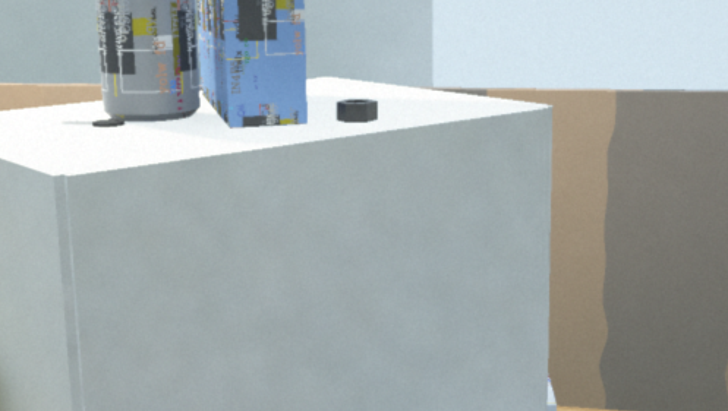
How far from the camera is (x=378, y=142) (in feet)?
2.633

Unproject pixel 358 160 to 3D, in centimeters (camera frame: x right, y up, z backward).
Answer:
(-0.4, 3.0, -79.4)

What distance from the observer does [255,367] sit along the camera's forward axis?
2.523 feet

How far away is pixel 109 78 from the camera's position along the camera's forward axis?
863 mm

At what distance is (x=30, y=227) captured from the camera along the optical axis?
2.315ft

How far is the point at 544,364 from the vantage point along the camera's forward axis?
3.089 ft

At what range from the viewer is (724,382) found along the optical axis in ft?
4.428

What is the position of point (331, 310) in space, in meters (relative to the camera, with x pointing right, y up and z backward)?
(-0.022, -0.070, -0.800)

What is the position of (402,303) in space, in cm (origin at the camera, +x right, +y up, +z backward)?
(2.7, -6.9, -83.8)

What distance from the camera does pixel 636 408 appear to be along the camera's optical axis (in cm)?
138.1

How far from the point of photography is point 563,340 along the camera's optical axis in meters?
1.385

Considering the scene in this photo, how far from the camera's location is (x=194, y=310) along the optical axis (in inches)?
28.88
